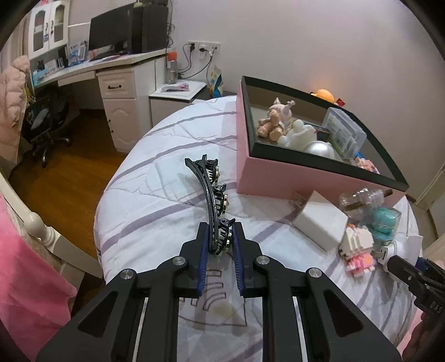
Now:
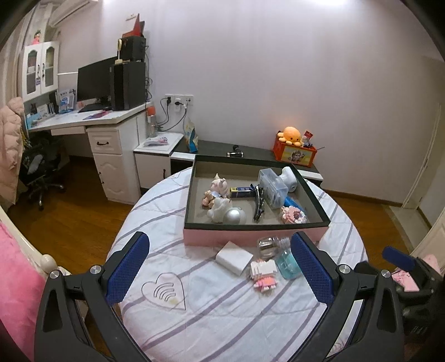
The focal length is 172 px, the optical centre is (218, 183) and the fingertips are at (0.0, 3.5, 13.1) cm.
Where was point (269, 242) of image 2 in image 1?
[355, 200]
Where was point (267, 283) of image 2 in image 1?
[367, 262]
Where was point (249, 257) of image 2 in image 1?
[344, 220]
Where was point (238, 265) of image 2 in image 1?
[332, 231]
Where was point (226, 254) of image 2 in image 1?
[315, 212]
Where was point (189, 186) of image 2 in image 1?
[243, 106]
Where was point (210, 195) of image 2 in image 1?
[275, 119]
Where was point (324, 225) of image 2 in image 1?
[402, 189]
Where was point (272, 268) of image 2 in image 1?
[370, 239]
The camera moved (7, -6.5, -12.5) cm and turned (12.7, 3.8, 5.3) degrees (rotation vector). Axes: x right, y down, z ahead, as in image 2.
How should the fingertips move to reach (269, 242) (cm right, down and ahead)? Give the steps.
In image 1: (355, 200)
Lens distortion: too large to triangulate
Depth by eye ≈ 27.2 cm
Right of the camera ≈ 8.7 cm
Down from the camera ≈ 10.2 cm
Offset = (right, down, depth) - fingertips = (8.7, 10.2, 27.2) - (0.0, 3.5, 13.1) = (8.7, 6.7, 14.1) cm
Between the fingers? no
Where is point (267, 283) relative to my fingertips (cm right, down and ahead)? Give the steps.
In image 1: (367, 262)
Lens distortion: too large to triangulate
Depth by eye ≈ 22.1 cm
Right of the camera ≈ 7.5 cm
Down from the camera ≈ 15.1 cm
Offset = (right, down, depth) - fingertips = (7.5, 15.1, 22.1) - (0.0, 3.5, 13.1) = (7.5, 11.6, 9.0) cm
Between the fingers? no
